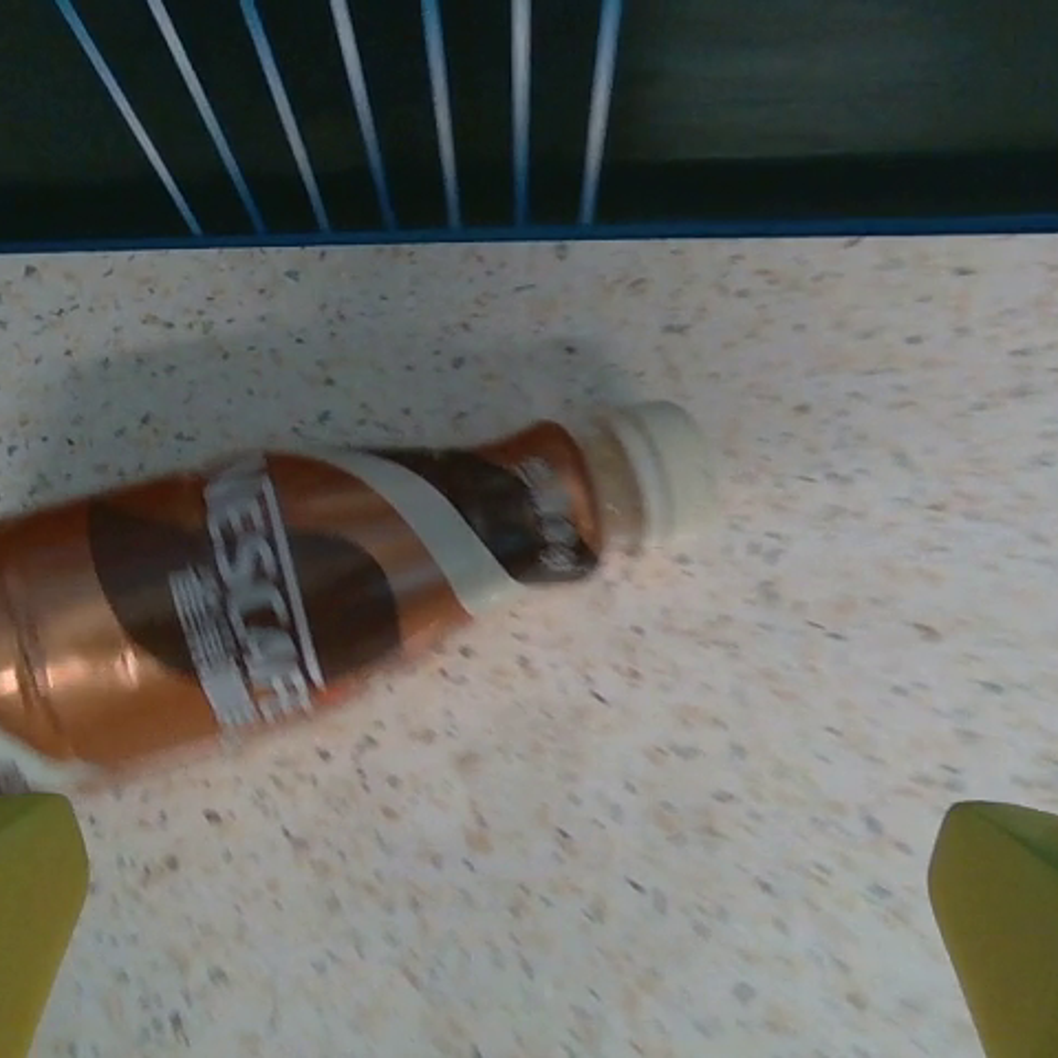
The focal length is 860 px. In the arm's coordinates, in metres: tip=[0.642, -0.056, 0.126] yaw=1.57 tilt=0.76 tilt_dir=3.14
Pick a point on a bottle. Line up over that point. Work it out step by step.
Bottle: pixel (54, 649)
Going straight down, the gripper lands at: (505, 810)
Offset right in the picture ≈ -0.075 m
Offset up in the picture ≈ 0.026 m
Picture right, in the arm's axes = (cos(yaw), sin(yaw)) = (cos(1.57), sin(1.57)) = (0.001, 1.000)
Picture up, in the arm's axes = (-sin(yaw), cos(yaw)) = (-1.000, 0.001)
Move = offset right * picture right + offset up * picture up = -0.075 * (0.001, 1.000) + 0.026 * (-1.000, 0.001) = (-0.026, -0.075) m
Goal = tip + move = (0.642, -0.056) + (-0.026, -0.075) = (0.616, -0.131) m
Length of the move = sqrt((-0.026)^2 + (-0.075)^2) = 0.079 m
Lined up before the move (within 0.02 m)? 0.079 >= 0.02, so no
